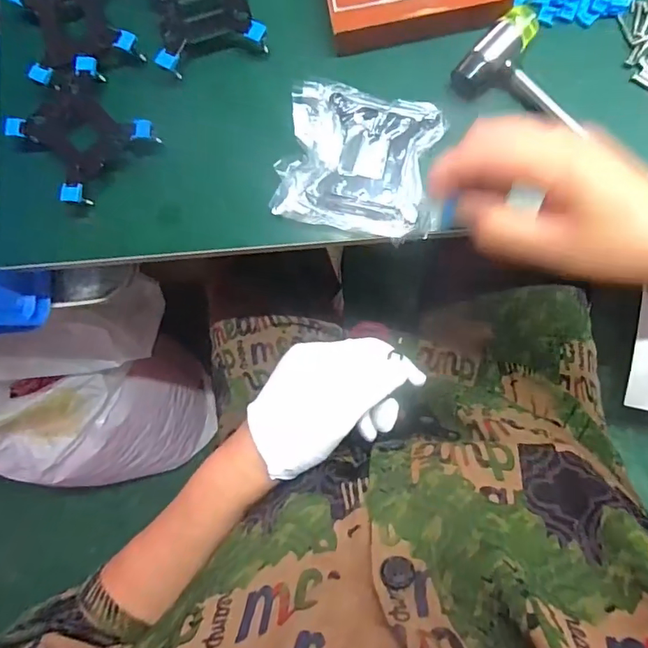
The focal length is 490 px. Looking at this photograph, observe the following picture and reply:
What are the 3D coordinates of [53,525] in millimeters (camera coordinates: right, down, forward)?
(-851, 632, 1712)

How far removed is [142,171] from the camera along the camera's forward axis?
406 millimetres

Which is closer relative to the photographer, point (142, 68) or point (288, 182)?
point (288, 182)

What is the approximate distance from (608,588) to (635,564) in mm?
18

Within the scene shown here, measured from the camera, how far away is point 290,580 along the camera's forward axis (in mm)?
271

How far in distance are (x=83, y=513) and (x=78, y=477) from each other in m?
0.95

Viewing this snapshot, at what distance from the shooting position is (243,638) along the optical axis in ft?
0.83

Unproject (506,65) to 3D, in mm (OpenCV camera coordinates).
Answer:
(138, -195, 340)

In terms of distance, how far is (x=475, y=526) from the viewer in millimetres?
254

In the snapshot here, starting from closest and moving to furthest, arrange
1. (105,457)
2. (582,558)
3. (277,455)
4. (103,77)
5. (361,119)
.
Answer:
(582,558) → (277,455) → (361,119) → (103,77) → (105,457)

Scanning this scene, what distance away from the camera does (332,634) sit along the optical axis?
236 mm

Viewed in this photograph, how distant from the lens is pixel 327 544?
0.940 ft

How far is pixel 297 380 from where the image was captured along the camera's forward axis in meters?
0.36

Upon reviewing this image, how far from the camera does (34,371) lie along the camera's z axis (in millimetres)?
774

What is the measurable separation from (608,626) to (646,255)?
0.17 m

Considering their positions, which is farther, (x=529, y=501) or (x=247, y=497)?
(x=247, y=497)

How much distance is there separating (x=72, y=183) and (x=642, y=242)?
1.286ft

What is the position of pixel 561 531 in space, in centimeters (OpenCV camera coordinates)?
(12.5, 10.8, 25.3)

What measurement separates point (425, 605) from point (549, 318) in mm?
341

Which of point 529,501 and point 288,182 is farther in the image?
point 288,182

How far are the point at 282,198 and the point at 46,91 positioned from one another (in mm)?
213

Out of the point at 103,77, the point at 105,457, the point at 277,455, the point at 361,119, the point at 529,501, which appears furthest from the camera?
the point at 105,457

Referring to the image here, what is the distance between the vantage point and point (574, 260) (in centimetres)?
23.6
